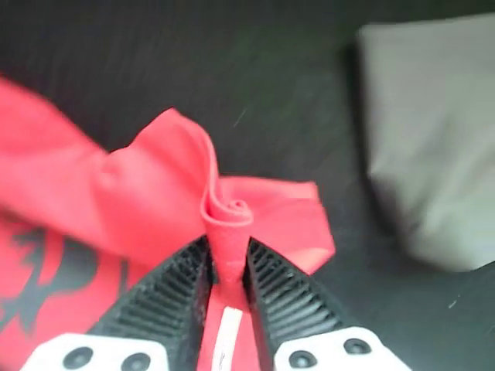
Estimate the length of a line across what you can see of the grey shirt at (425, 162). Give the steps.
Real size ~ 15.4 cm
Opposite edges: (425, 22), (425, 262)
Apparent size = 262 - 22 = 240 px
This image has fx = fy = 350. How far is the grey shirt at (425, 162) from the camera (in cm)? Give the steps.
Depth = focal length * real size / apparent size = 350 * 15.4 / 240 = 22.5 cm
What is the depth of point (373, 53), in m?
0.228
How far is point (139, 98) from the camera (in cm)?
22.8
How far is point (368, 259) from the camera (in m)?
0.234
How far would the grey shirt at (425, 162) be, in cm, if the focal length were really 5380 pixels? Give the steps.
Depth = focal length * real size / apparent size = 5380 * 15.4 / 240 = 345.2 cm
